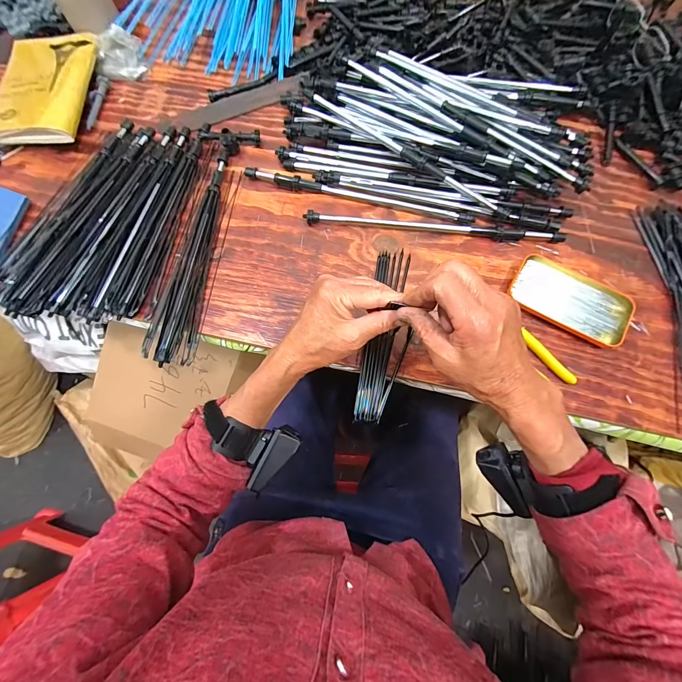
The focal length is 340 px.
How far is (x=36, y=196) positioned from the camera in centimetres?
49.1

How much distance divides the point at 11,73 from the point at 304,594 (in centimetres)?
81.7

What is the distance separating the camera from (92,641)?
20.2 cm

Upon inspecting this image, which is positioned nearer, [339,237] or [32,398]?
[339,237]

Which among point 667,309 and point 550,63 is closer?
point 667,309

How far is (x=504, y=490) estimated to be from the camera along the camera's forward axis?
0.33m

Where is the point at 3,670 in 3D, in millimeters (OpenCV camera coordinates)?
(-186, 180, 181)

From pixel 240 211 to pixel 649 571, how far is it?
57.4 centimetres

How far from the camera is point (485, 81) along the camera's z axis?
1.652 feet

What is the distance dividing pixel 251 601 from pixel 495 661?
105.6 centimetres

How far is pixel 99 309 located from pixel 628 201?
75.3 cm

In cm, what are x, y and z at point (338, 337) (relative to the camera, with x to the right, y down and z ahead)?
(-0.3, -0.4, 31.8)

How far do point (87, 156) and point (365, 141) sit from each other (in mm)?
428

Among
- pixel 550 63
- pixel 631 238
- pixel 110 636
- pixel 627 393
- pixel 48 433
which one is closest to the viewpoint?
pixel 110 636

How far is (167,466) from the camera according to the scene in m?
0.32

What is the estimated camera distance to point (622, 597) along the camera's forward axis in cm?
25.6

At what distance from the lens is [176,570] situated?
28.5 cm

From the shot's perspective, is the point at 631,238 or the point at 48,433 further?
the point at 48,433

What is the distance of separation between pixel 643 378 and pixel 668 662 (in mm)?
300

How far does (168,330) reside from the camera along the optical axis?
43.5 centimetres

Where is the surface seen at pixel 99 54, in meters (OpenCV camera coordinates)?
(-0.398, -0.472, 0.533)

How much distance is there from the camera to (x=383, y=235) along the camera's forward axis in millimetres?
485

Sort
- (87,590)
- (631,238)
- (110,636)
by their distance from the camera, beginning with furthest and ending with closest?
(631,238), (87,590), (110,636)
